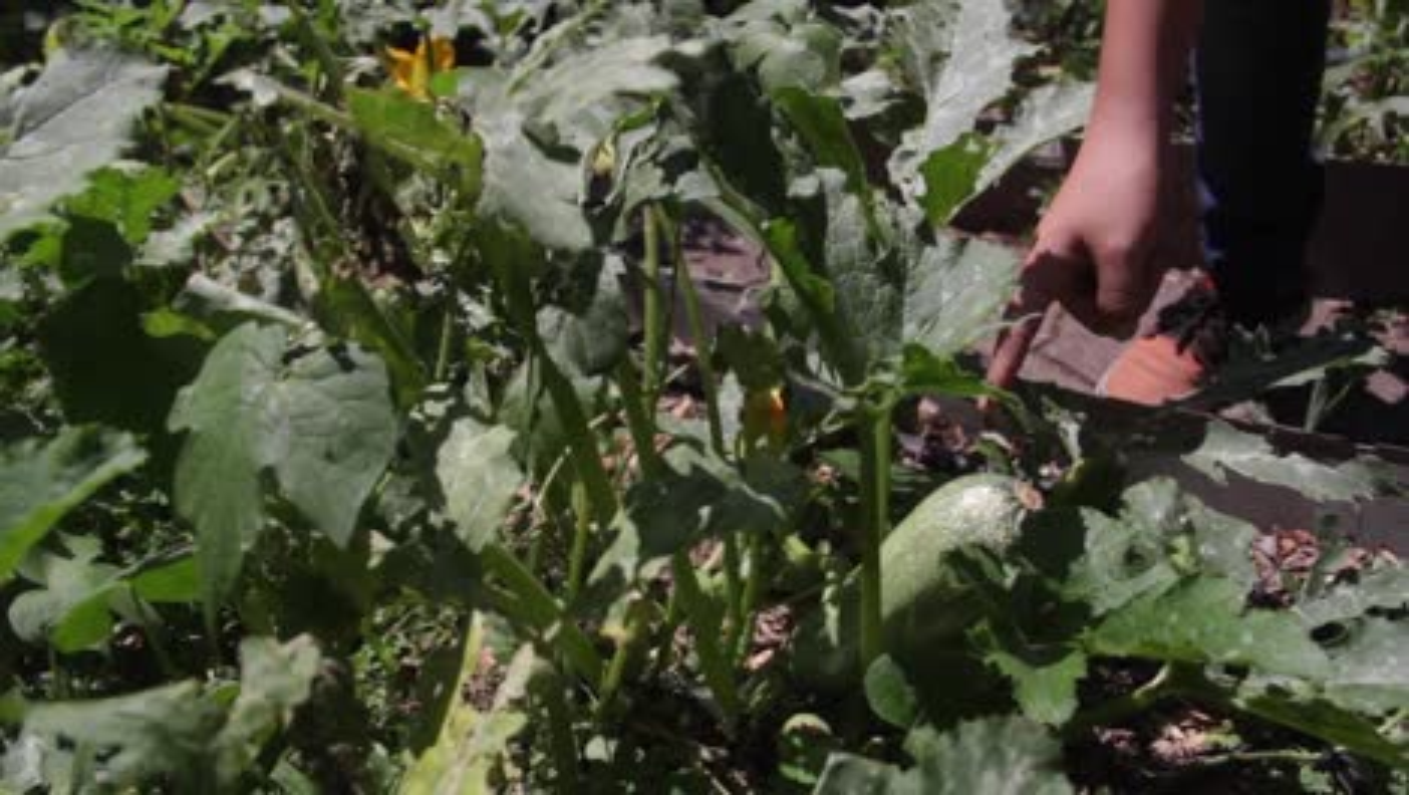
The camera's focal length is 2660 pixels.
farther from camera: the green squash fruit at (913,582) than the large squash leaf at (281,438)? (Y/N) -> Y
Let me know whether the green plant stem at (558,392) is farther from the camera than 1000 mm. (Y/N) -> Y
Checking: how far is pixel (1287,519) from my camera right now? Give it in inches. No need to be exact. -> Looks like 89 in.
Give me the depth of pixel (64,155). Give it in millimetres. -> About 1596 mm from the camera.
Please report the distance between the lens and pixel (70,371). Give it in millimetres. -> 1657 mm from the camera.
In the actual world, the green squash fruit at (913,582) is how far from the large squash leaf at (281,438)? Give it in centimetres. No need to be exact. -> I get 52 cm.
